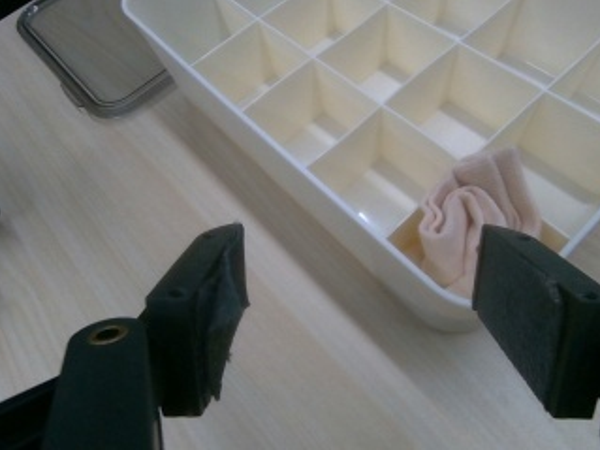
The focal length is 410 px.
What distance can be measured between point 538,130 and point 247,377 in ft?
0.696

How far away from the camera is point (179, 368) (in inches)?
2.82

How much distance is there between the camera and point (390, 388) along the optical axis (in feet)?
0.667

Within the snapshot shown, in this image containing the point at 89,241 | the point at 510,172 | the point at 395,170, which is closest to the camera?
the point at 510,172

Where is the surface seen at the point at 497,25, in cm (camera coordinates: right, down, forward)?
(12.6, -12.7, 25.2)

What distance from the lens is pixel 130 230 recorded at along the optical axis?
0.276 meters

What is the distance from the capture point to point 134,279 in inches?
10.20

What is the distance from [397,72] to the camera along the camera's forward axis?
0.293 m

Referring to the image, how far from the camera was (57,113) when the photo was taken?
33.8 centimetres

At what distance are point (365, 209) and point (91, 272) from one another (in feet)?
0.588

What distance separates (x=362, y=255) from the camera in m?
0.210

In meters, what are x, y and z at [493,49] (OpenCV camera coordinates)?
(0.132, -0.119, 0.270)

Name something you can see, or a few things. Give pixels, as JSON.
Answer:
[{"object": "rolled pink cloth", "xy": [474, 219]}]

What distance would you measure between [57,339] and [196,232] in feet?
0.337

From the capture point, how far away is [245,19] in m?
0.290

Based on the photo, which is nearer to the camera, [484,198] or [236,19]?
[484,198]

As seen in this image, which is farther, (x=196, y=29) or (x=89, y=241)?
(x=196, y=29)

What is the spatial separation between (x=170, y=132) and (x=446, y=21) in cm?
22.4
